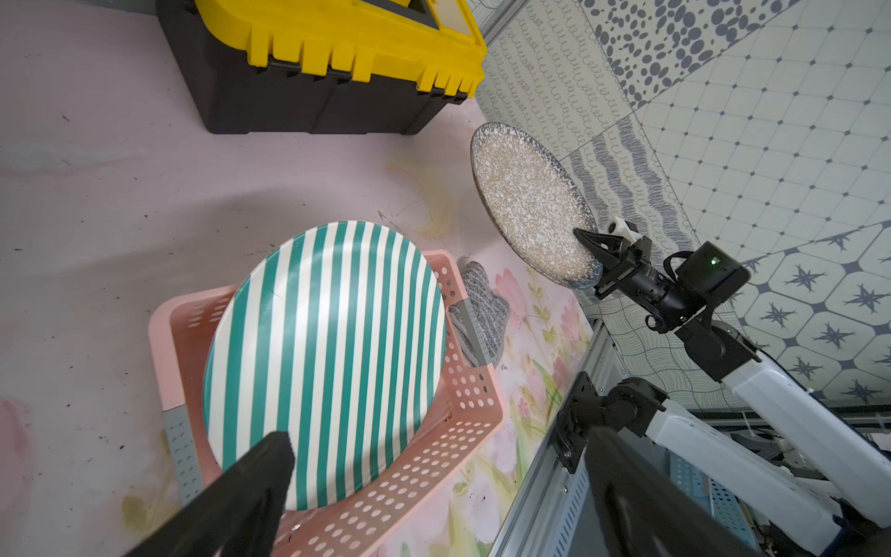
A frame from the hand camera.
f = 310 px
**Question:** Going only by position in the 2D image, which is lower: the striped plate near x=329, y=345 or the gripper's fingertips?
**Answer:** the gripper's fingertips

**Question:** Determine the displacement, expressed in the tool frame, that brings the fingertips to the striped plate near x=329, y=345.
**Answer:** 10.0 cm left, 9.5 cm down, 16.2 cm forward

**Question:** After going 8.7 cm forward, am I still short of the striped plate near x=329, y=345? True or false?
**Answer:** true

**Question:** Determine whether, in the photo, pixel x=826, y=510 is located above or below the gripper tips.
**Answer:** below

